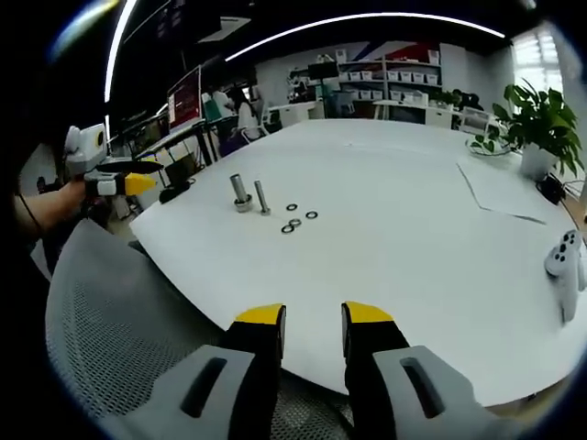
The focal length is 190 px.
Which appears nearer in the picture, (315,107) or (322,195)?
(322,195)

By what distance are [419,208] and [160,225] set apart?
54.0cm

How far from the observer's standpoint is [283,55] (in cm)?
416.2

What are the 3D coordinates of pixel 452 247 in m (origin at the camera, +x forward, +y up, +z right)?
(0.201, -0.037, 0.197)

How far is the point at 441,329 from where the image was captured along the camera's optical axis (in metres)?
0.13

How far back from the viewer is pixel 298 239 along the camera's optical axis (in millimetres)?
264

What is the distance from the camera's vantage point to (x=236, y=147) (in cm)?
225.7

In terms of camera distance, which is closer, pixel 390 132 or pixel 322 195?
pixel 322 195

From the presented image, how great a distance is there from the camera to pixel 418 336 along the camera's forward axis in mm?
129

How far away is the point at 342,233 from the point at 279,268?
9.7cm

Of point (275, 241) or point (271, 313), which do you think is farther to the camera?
point (275, 241)

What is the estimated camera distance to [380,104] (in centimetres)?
249.8

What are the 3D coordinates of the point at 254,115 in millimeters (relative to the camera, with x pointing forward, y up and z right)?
(2364, 1463, -701)

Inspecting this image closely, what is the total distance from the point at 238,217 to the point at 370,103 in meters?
5.48

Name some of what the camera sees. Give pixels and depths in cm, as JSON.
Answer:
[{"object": "threaded stud", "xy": [261, 196], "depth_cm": 30.9}, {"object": "desk", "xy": [413, 239], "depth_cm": 22.8}]

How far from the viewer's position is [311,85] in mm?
3945

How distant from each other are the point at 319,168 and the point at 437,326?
1.327 ft

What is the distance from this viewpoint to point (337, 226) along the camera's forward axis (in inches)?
10.72
